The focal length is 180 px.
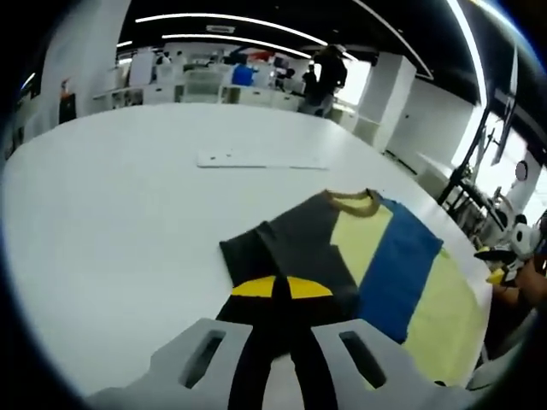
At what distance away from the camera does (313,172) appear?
0.372 m

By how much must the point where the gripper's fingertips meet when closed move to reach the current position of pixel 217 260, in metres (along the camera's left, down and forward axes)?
(0.062, 0.010, 0.045)

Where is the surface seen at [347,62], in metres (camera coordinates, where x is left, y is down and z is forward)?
(-2.079, -4.357, 4.182)

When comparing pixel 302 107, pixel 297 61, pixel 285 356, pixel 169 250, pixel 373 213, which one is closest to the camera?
pixel 285 356

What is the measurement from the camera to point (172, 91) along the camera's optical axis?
1427mm

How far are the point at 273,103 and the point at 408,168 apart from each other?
382.3cm

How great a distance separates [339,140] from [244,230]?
0.595 metres

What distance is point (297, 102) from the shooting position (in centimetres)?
215.6

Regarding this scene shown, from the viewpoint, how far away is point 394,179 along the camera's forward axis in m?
0.501

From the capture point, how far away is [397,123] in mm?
3813

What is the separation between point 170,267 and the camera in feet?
0.478

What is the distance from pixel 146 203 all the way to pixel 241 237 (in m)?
0.140

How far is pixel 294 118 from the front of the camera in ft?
2.533

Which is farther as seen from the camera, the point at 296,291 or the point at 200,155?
the point at 200,155

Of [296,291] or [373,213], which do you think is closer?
[296,291]

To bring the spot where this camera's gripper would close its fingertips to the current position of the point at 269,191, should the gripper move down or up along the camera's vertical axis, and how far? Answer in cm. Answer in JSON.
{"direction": "up", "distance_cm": 6.6}

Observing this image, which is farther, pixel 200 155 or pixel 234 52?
pixel 234 52

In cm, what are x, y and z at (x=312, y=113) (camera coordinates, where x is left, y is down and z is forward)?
(-41.2, -116.7, 217.6)

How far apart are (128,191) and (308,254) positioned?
26.8cm

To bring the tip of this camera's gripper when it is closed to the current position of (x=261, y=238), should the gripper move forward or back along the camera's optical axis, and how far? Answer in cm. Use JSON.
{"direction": "forward", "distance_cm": 7.4}

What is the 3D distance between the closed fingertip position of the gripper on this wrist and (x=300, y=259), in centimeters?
7.1

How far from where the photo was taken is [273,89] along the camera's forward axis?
2049 millimetres

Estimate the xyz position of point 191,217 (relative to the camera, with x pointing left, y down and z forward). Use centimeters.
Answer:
(11.0, 1.9, 20.2)

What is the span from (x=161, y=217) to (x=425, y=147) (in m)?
4.993

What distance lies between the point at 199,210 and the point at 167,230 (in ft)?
0.165

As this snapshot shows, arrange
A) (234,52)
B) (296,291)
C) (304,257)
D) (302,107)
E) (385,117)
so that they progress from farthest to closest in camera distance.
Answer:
1. (234,52)
2. (385,117)
3. (302,107)
4. (304,257)
5. (296,291)

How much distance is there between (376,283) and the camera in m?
0.184
